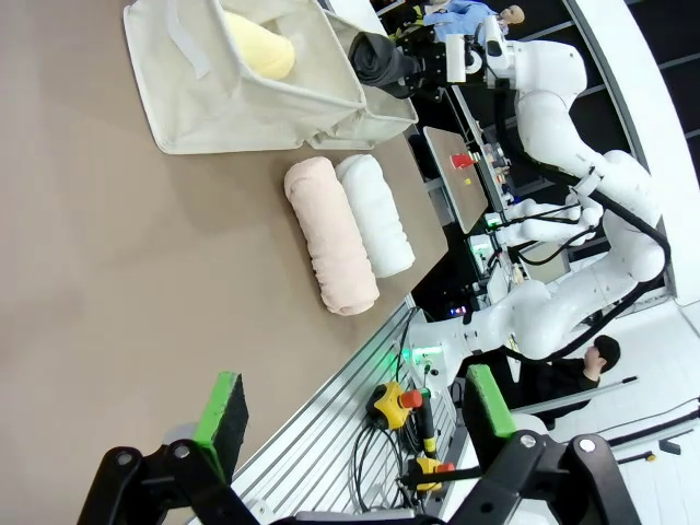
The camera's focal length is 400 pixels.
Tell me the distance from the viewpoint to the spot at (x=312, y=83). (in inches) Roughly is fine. 22 inches
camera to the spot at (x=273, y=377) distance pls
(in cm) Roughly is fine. 42 centimeters
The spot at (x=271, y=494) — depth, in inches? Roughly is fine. 21 inches
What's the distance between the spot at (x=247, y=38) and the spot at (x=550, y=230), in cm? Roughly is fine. 182 centimeters
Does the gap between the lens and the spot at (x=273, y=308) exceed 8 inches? yes
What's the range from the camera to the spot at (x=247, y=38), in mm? 441 millimeters
